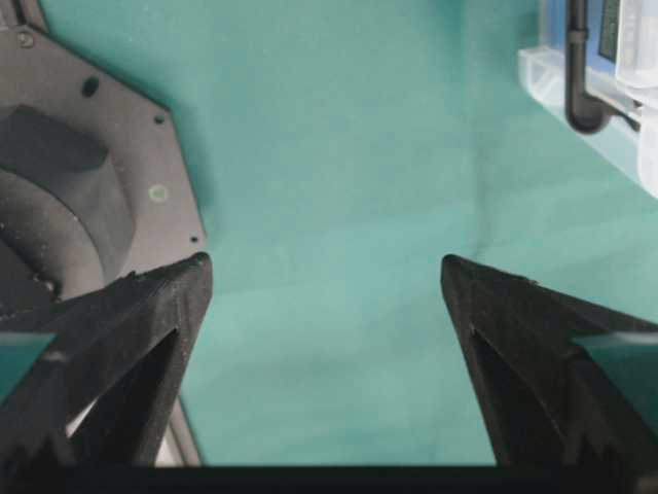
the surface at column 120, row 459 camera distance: 5 in
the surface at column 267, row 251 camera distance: 17 in
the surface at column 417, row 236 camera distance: 18 in
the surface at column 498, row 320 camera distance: 5 in
